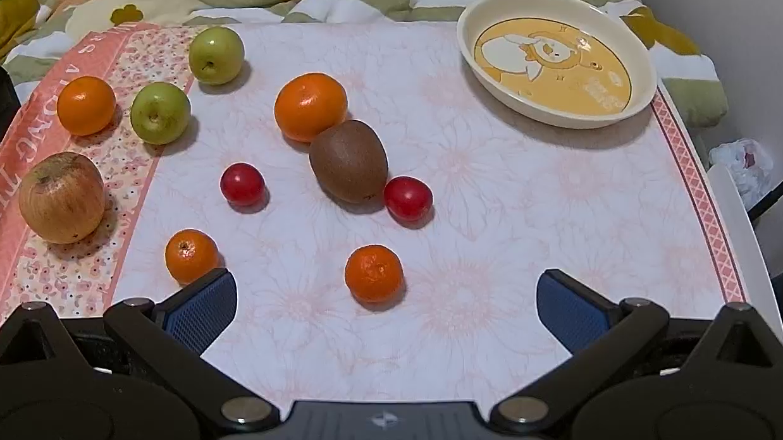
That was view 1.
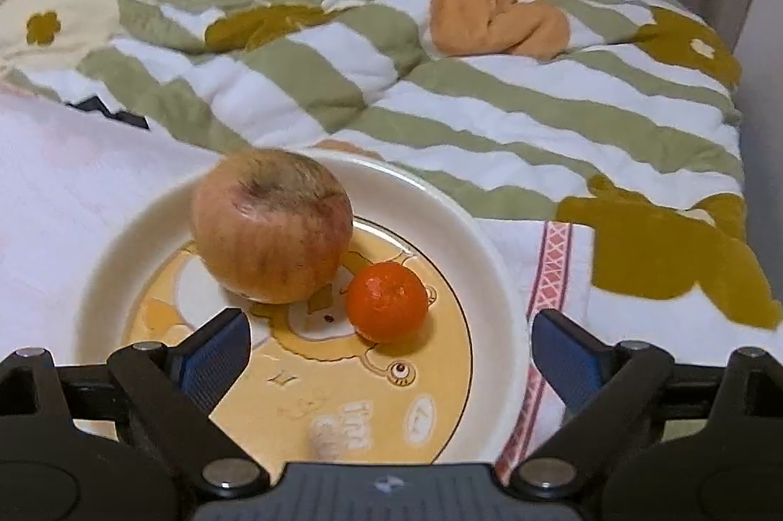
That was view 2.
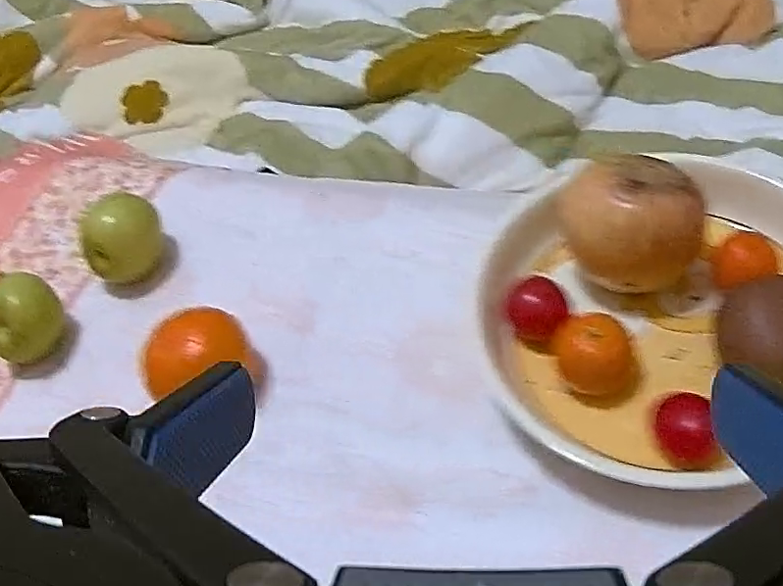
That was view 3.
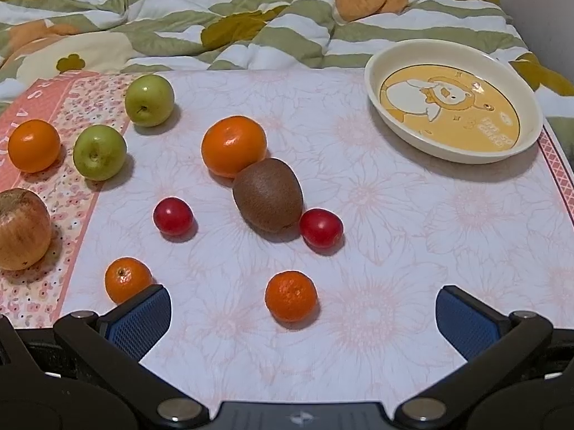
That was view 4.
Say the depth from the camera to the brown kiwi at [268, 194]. It's roughly 32.4 centimeters from the lens.
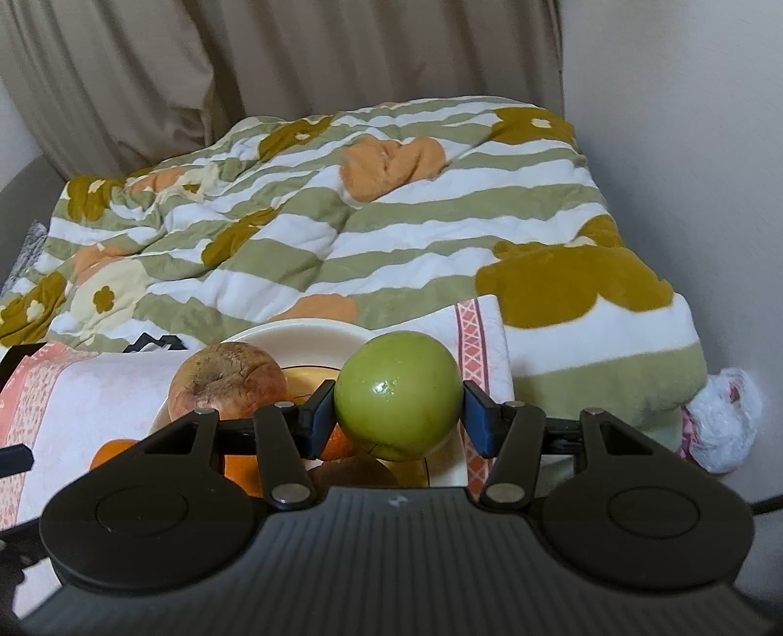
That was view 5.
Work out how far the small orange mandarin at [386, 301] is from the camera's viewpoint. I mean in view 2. The camera is 23.0 centimeters from the small orange mandarin at [386, 301].
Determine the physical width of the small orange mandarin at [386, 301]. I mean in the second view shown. Approximately 3.9 centimeters.
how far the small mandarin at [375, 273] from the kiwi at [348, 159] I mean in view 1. approx 8.5 centimeters
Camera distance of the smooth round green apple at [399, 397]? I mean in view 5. 11.4 centimeters, roughly.
